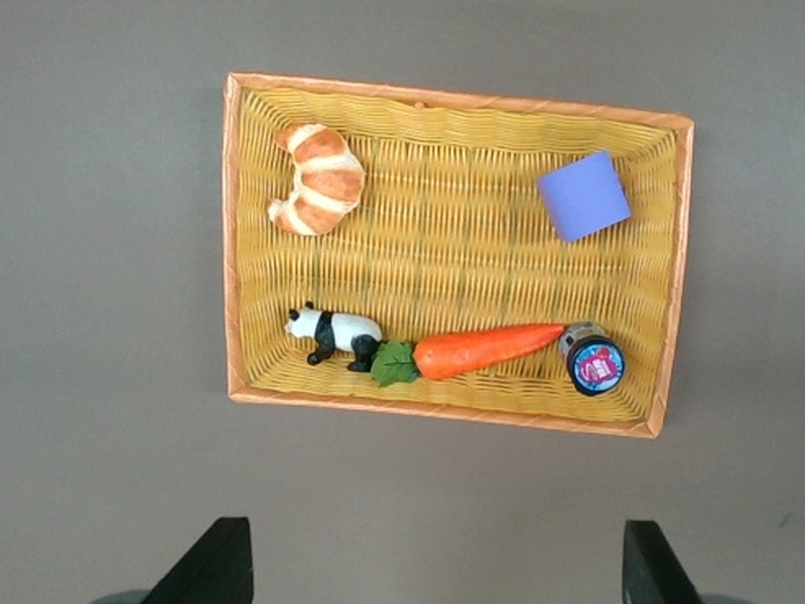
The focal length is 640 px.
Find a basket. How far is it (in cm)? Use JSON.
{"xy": [448, 247], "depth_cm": 60.8}
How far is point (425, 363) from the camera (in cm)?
59.2
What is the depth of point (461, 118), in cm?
55.1
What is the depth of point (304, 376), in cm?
59.8
